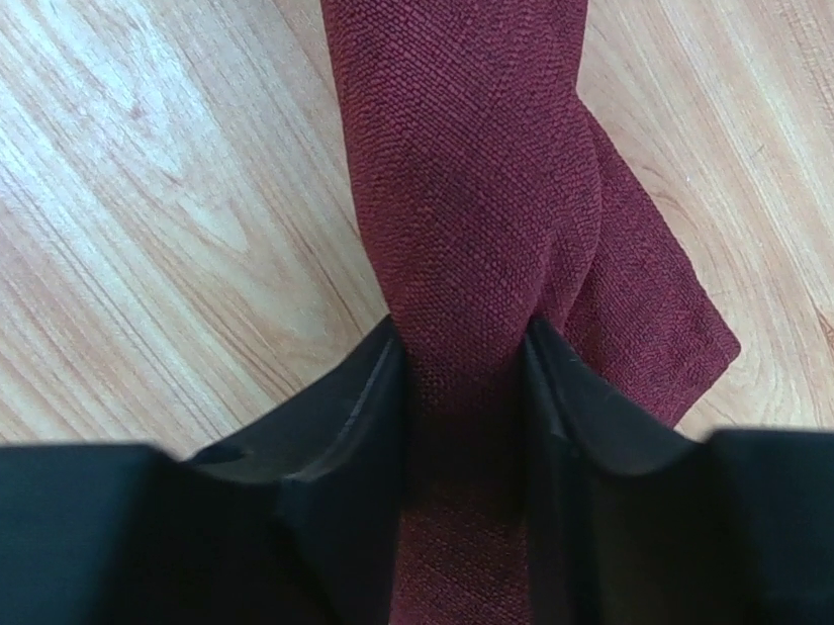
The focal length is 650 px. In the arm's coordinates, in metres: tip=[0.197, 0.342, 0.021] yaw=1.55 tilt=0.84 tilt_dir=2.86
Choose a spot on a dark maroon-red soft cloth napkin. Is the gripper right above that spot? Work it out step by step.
Dark maroon-red soft cloth napkin: pixel (476, 124)
Spot straight below the gripper: (459, 333)
Error right in the image: about -0.005 m, after correcting for the viewing angle (in raw pixels, the point is right of the landing spot)
Error up in the image: about 0.044 m
Image right, in the arm's axes = (cos(yaw), sin(yaw)) = (cos(1.55), sin(1.55)) = (0.021, 1.000)
Image up, in the arm's axes = (-sin(yaw), cos(yaw)) = (-1.000, 0.021)
Move = error right * image right + error up * image up = -0.005 * (0.021, 1.000) + 0.044 * (-1.000, 0.021) = (-0.044, -0.004) m
New position = tip + move = (0.197, 0.342) + (-0.044, -0.004) = (0.153, 0.338) m
Length of the move = sqrt((-0.044)^2 + (-0.004)^2) = 0.044 m
Lined up (within 0.02 m)? 0.044 >= 0.02, so no
